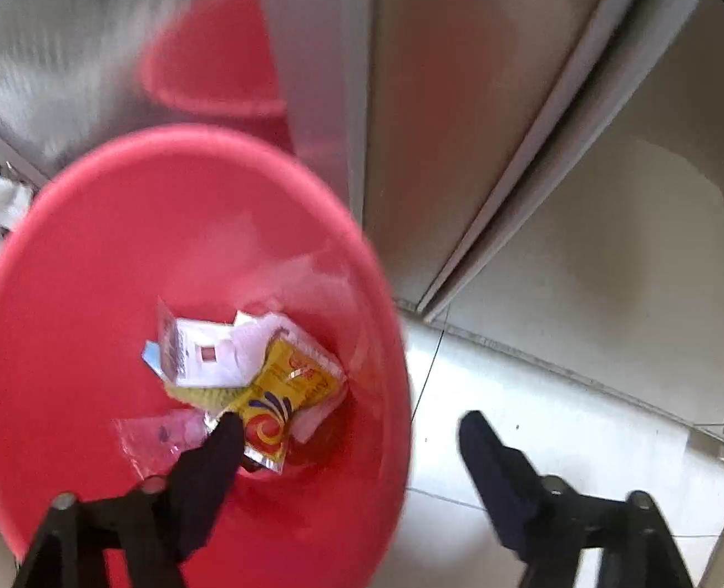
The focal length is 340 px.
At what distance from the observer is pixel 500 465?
0.073 m

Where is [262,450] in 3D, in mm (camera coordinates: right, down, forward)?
(-75, 116, 227)

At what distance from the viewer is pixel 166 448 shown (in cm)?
20.6

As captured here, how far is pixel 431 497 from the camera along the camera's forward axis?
1.030 ft

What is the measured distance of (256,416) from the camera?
8.98 inches

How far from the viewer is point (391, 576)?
0.938ft

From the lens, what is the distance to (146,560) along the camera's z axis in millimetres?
38

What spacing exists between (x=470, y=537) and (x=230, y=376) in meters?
0.320

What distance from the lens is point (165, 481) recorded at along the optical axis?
6.1cm

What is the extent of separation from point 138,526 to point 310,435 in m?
0.204

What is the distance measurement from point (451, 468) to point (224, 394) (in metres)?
0.248

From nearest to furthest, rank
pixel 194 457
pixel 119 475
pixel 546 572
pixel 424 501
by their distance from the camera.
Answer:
pixel 546 572, pixel 194 457, pixel 119 475, pixel 424 501

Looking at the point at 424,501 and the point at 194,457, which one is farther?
the point at 424,501

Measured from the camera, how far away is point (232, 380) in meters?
0.227

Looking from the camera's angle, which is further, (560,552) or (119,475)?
(119,475)

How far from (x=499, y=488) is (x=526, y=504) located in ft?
0.039

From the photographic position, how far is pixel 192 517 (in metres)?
0.058

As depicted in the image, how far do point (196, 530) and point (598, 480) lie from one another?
0.475 metres

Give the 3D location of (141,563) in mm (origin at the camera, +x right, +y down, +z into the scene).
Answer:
(-40, 48, 37)

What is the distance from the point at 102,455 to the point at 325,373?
0.175 metres

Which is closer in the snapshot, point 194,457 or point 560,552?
point 560,552

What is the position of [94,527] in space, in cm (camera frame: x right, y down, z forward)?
(-5.9, 5.0, 4.3)

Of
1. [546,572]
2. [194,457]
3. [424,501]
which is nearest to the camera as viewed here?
[546,572]
